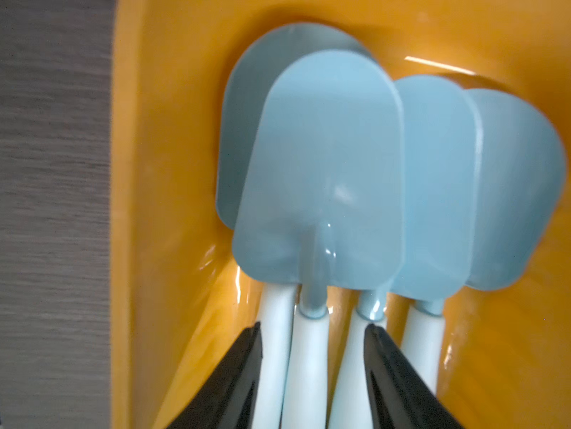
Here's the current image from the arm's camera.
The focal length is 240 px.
Operator: How far does the surface at (275, 108) lie from the point of view of this shot? Round it. Tell me briefly.
Robot: It's roughly 0.07 m from the lens.
Operator: At what distance from the camera does the surface at (359, 182) appear? Round it. Tell me briefly.
Robot: I'd estimate 0.08 m.
Operator: At what distance from the camera does the surface at (523, 353) appear? Round it. Tell me briefly.
Robot: Its depth is about 0.10 m.
Operator: Which sits further from the lens, the surface at (85, 22) or the surface at (499, 185)? Tell me briefly.
Robot: The surface at (85, 22) is more distant.
